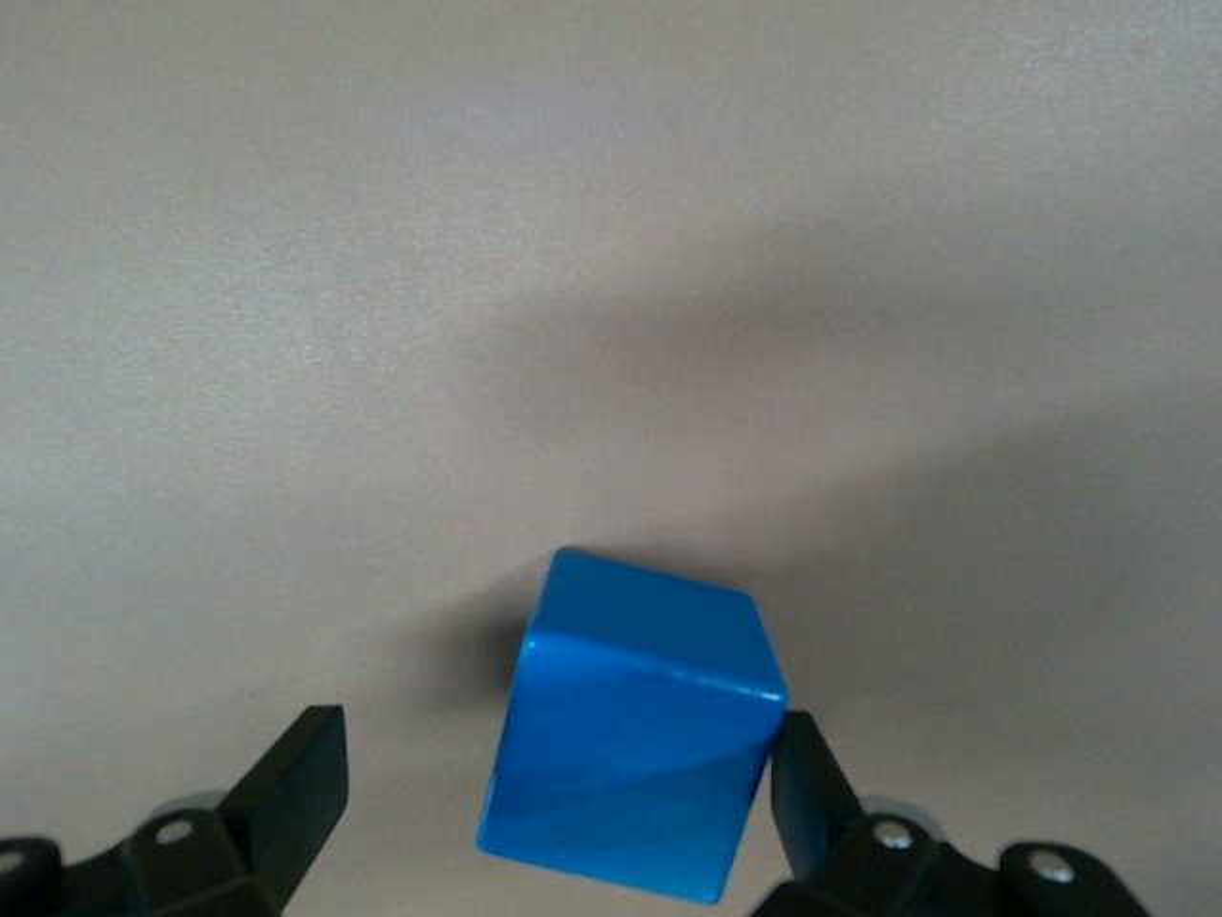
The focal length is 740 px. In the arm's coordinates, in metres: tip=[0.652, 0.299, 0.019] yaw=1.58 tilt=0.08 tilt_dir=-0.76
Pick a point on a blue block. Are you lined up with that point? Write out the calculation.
Blue block: at (646, 705)
Going straight down, the gripper lands at: (567, 730)
Error right in the picture ≈ 0.017 m
Error up in the picture ≈ 0.020 m
Picture right, in the arm's axes = (cos(yaw), sin(yaw)) = (cos(1.58), sin(1.58)) = (-0.009, 1.000)
Picture up, in the arm's axes = (-sin(yaw), cos(yaw)) = (-1.000, -0.009)
Move = error right · picture right + error up · picture up = 0.017 · (-0.009, 1.000) + 0.020 · (-1.000, -0.009) = (-0.020, 0.017) m
Target = tip + move = (0.652, 0.299) + (-0.020, 0.017) = (0.632, 0.316) m
Distance to move = √((-0.020)² + 0.017²) = 0.026 m
Lined up (within 0.02 m)? 0.026 ≥ 0.02, so no
